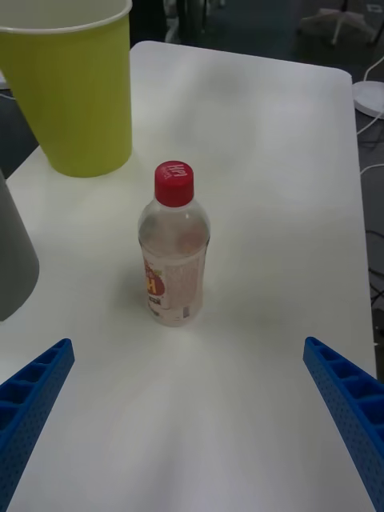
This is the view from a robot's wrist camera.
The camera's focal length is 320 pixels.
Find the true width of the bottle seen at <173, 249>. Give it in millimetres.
About 63 millimetres, judging by the image.
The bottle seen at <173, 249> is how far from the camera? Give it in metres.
It's about 0.273 metres away.
